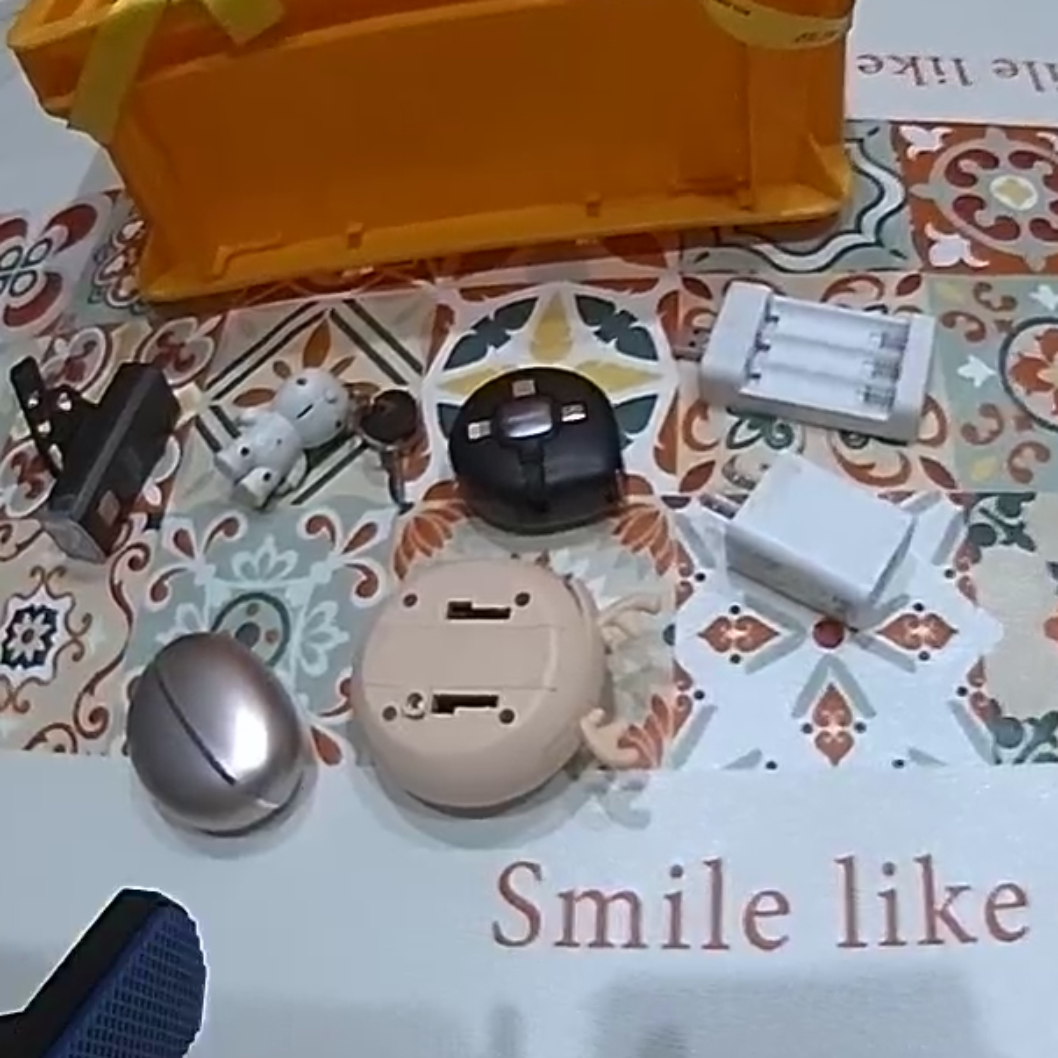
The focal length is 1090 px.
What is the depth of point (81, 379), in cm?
40.1
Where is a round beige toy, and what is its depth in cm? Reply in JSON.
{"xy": [490, 662], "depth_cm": 28.3}
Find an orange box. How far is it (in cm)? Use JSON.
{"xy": [441, 92], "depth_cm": 33.9}
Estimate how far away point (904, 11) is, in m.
0.485
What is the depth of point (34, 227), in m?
0.464
